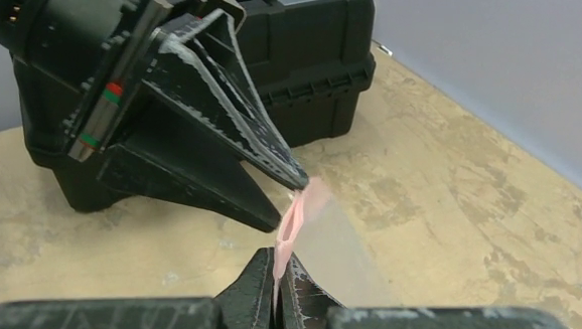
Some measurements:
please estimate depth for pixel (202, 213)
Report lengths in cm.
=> Close to 51.9 cm.
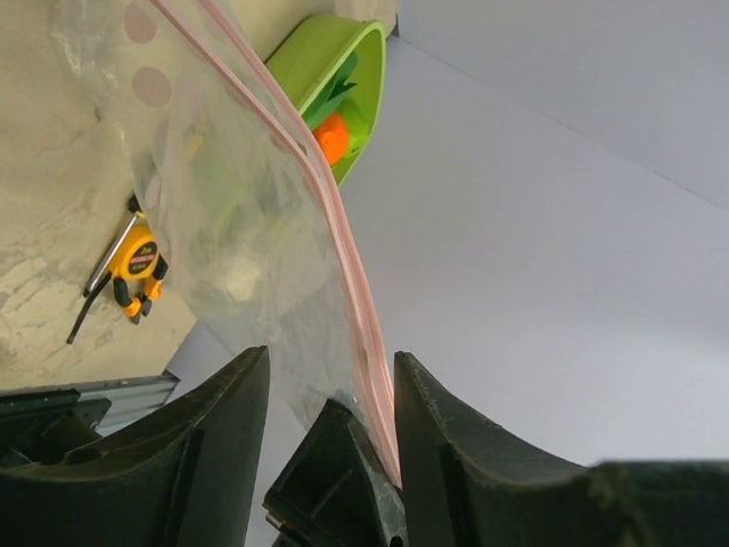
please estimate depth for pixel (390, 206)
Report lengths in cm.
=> Close to 86.6 cm.
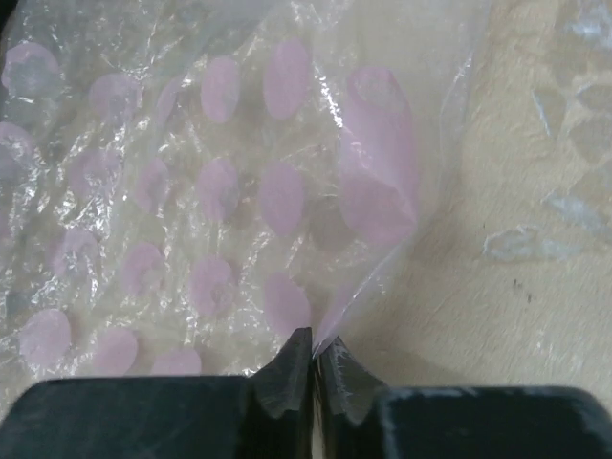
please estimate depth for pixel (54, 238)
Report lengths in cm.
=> Close to 21.8 cm.
